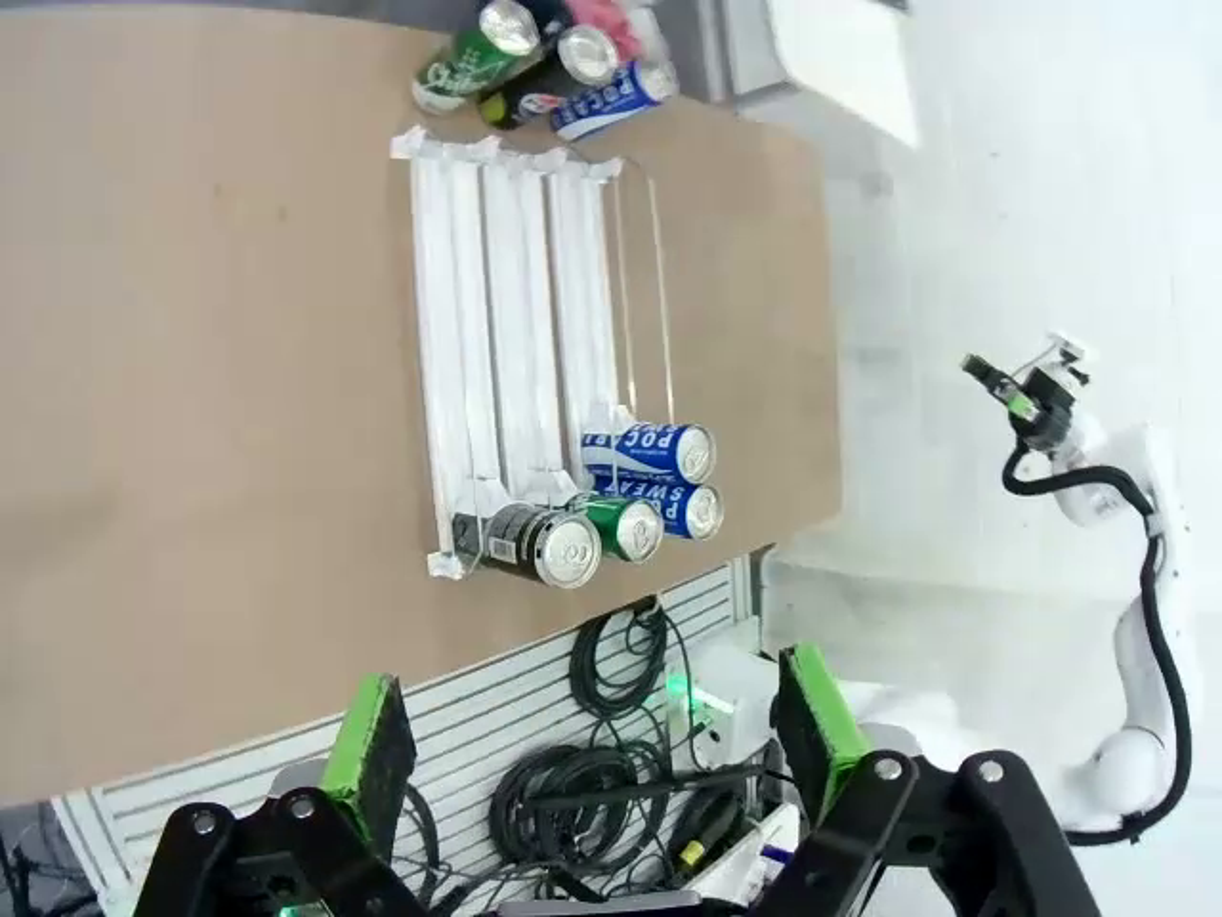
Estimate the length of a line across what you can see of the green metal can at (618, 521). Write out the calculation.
Real span ~ 4.7 cm
Endpoints: (616, 557), (620, 498)
Span in the image = sqrt((620 - 616)**2 + (557 - 498)**2) = 59 px
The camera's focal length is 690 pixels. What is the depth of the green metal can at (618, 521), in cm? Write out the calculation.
Distance = focal length * real span / span in the image = 690 * 4.7 / 59 = 55.0 cm
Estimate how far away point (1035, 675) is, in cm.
164.7
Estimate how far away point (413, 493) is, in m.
0.569
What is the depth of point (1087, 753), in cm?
151.4
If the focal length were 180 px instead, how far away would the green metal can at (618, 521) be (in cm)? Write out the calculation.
Distance = focal length * real span / span in the image = 180 * 4.7 / 59 = 14.3 cm
